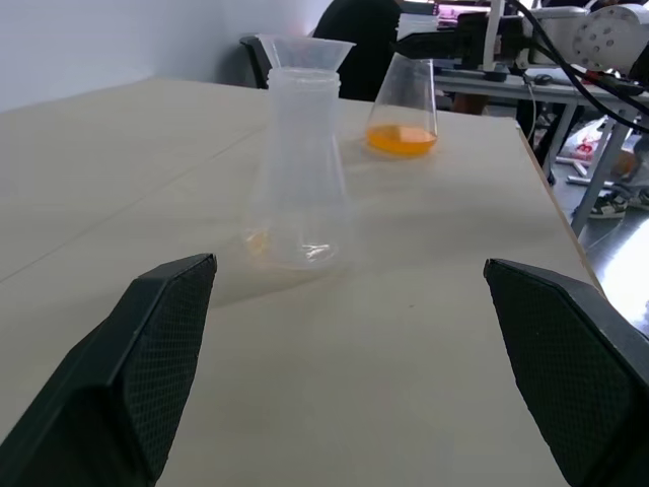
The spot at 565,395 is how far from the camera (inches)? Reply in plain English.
In this image, the depth of the spot at 565,395 is roughly 2.7 in.
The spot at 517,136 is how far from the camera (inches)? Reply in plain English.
In this image, the depth of the spot at 517,136 is roughly 24.5 in.
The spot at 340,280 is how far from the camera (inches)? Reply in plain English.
In this image, the depth of the spot at 340,280 is roughly 10.4 in.
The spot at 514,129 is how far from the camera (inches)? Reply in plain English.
In this image, the depth of the spot at 514,129 is roughly 25.7 in.
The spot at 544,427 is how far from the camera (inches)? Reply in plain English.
In this image, the depth of the spot at 544,427 is roughly 2.9 in.
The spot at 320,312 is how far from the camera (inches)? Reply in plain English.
In this image, the depth of the spot at 320,312 is roughly 9.3 in.
